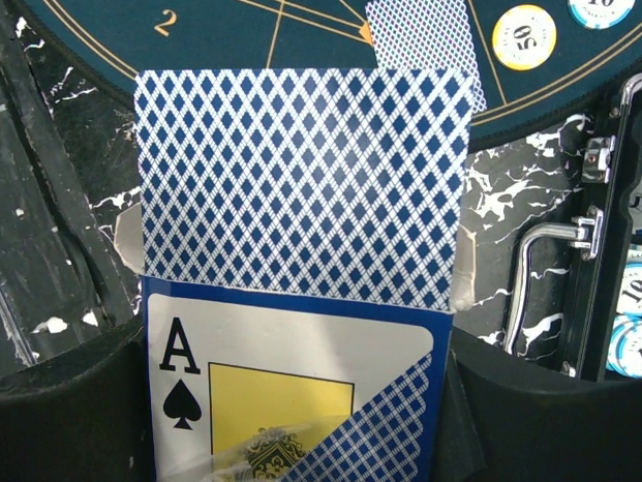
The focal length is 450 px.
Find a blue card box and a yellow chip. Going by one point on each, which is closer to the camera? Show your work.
Blue card box: pixel (267, 389), depth ≈ 9.1 cm
Yellow chip: pixel (523, 37), depth ≈ 28.7 cm
Comparison: 9.1 < 28.7
Closer to the camera: blue card box
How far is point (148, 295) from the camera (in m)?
0.094
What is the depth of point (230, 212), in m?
0.086
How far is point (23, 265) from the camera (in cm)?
34.4
